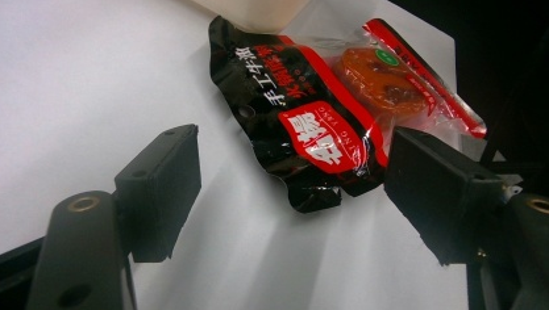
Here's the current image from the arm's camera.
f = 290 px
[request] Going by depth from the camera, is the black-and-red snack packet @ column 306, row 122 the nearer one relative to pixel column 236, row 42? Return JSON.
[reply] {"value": true}
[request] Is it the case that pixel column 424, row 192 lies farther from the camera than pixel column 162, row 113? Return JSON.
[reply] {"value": false}
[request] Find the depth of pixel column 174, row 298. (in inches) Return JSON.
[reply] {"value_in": 3.6}
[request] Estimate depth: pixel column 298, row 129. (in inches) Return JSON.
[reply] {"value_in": 5.4}
